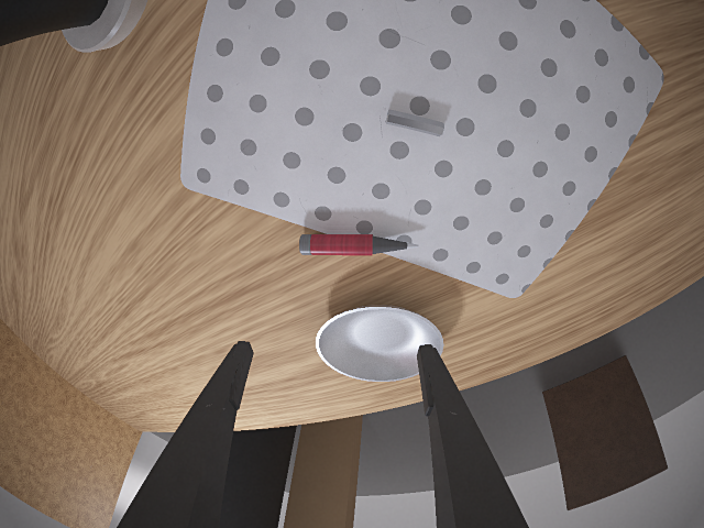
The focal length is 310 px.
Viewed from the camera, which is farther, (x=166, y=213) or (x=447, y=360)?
(x=447, y=360)

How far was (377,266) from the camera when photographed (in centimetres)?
26.0

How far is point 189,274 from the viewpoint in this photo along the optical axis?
0.287m

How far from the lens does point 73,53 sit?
0.142m

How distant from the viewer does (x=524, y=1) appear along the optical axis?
0.119m

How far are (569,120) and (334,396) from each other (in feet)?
1.391

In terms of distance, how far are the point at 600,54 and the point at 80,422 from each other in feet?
4.646

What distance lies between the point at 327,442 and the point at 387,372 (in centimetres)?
157.7

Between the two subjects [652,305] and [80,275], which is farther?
[80,275]

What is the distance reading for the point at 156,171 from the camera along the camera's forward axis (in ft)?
0.708

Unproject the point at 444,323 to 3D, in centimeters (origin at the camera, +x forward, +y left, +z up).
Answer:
(29.9, -9.4, -6.0)

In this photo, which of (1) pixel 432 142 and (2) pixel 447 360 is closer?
(1) pixel 432 142

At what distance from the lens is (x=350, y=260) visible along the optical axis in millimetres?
258

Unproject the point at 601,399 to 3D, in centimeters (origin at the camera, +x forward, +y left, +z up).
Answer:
(124.8, -142.7, -77.8)

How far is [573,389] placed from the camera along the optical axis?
141.0cm

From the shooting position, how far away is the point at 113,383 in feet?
1.832

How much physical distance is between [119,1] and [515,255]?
36.2 cm

